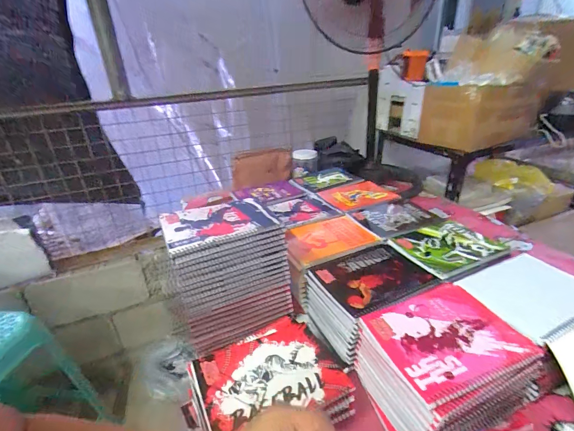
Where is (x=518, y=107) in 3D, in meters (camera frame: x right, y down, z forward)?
(0.788, -0.365, 1.079)

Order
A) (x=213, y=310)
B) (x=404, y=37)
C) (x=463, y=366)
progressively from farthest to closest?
1. (x=404, y=37)
2. (x=213, y=310)
3. (x=463, y=366)

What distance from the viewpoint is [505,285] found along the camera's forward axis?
1.787 feet

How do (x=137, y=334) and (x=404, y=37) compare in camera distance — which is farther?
(x=137, y=334)

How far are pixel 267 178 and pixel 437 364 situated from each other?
0.94 metres

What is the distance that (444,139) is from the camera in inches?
45.73

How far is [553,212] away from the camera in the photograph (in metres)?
1.39

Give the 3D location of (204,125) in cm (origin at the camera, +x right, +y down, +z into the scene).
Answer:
(-35.3, -38.4, 135.0)

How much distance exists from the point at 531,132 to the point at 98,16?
1577 millimetres

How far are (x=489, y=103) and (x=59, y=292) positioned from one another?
1.63 meters

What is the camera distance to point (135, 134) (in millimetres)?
1144

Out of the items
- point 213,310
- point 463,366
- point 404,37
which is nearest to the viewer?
point 463,366

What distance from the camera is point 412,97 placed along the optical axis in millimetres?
1210

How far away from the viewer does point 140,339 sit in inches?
55.19

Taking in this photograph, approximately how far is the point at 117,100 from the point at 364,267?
97.3cm

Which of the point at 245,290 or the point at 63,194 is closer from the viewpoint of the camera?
the point at 245,290

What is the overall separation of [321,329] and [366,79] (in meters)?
1.04

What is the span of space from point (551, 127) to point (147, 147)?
1544 mm

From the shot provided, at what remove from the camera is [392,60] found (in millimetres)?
1226

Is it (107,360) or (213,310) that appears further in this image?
(107,360)

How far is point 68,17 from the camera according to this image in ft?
4.36

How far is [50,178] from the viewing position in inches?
43.29

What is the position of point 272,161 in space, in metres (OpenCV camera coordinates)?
(-0.058, -0.218, 1.282)
